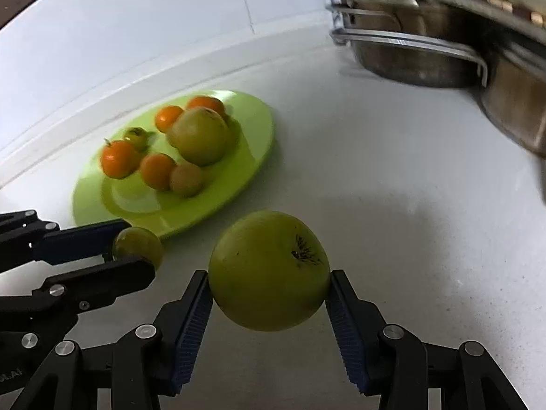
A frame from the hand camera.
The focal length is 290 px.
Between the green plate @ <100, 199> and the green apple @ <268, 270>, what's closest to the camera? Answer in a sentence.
I'd say the green apple.
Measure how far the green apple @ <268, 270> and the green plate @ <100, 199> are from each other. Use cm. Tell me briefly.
approx 22.8 cm
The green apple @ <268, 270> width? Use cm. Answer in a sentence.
I'd estimate 4.4 cm.
